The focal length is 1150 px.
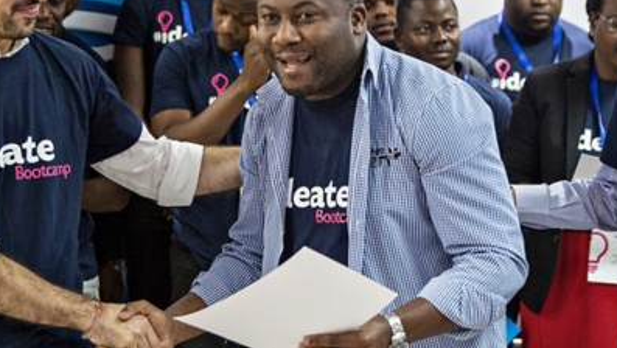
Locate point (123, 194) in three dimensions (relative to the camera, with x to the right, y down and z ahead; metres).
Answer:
(-0.50, 0.06, 3.14)

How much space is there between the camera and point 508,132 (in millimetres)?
3833

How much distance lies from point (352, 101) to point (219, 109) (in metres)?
1.28

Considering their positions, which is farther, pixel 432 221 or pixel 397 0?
pixel 397 0

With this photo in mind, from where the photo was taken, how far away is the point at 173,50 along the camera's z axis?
4057 millimetres

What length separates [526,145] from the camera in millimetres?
3773

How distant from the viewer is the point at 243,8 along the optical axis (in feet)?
12.7

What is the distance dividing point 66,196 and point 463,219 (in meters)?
0.88

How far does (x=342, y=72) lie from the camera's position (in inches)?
94.5

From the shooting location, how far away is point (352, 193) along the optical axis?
2349 millimetres

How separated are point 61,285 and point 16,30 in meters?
0.56

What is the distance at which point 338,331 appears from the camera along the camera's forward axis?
215cm

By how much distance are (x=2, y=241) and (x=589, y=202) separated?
1382mm

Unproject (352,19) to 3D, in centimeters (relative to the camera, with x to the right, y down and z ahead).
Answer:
(9, -33, 242)

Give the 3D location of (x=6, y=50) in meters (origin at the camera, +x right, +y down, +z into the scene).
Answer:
(-0.65, -0.27, 2.50)

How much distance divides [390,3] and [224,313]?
273 cm

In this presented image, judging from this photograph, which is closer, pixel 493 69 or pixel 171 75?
pixel 171 75

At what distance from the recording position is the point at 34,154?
8.04 ft

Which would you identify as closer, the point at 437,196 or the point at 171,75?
the point at 437,196

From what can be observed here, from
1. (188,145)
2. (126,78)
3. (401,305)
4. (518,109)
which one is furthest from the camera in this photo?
(126,78)

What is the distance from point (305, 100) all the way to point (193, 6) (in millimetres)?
2139

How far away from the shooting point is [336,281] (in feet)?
6.76

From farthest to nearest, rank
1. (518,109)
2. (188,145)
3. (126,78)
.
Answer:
(126,78) > (518,109) > (188,145)
